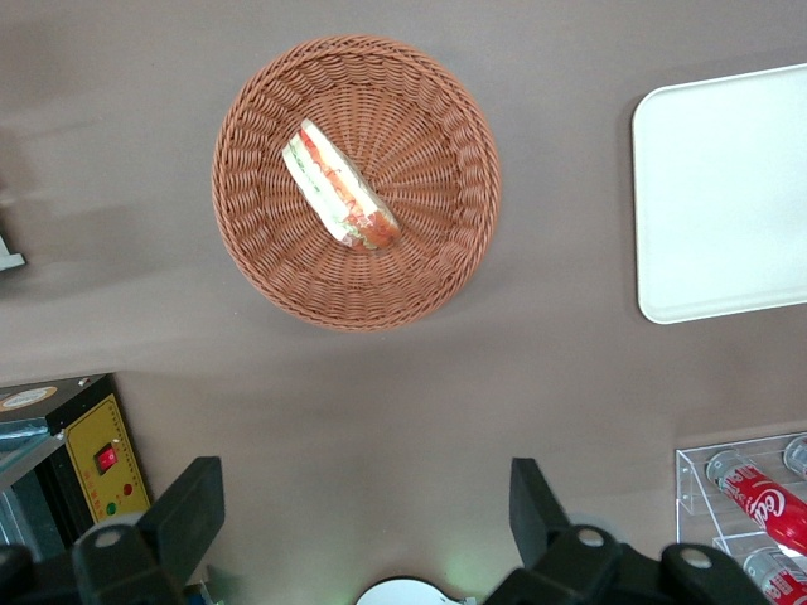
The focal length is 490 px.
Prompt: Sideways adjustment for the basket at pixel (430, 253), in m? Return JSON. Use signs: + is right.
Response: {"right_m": 0.041}

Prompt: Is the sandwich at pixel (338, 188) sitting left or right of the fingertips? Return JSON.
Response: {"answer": "left"}

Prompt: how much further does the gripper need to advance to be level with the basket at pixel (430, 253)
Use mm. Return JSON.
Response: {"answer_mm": 404}

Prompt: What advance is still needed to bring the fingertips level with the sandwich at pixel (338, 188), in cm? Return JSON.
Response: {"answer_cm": 30.7}

